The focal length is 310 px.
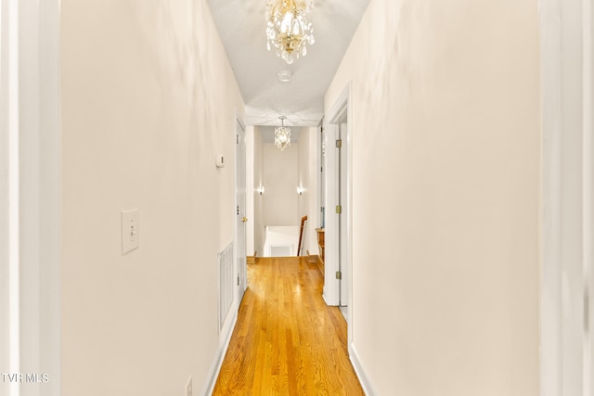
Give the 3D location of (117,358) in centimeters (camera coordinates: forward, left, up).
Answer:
(84, 49, -44)

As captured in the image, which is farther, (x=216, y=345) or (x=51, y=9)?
(x=216, y=345)

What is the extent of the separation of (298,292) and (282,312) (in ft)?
2.01

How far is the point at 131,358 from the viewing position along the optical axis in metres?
0.92

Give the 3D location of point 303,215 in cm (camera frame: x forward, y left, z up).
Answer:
(734, -14, -42)

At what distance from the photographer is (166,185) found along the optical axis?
1.23 metres

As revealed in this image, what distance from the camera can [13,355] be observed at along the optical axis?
47 cm

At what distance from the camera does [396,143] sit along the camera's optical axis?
4.72ft

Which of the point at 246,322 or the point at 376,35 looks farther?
the point at 246,322

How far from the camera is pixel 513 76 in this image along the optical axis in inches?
28.3

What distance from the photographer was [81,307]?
0.68m

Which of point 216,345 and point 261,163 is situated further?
point 261,163

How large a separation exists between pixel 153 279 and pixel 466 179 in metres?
1.09

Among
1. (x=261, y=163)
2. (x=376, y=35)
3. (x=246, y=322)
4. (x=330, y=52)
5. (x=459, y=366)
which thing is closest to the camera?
(x=459, y=366)

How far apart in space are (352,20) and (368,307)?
186 centimetres

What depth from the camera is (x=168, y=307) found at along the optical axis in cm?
124

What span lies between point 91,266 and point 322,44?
7.15 feet

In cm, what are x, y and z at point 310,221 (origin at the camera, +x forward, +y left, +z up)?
(590, -26, -45)

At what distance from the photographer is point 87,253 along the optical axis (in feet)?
2.34

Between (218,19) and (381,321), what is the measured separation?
2.12m

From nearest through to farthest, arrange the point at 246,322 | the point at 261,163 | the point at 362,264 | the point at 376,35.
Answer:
the point at 376,35, the point at 362,264, the point at 246,322, the point at 261,163

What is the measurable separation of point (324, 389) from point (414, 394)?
0.85 metres

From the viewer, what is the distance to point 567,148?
0.57m
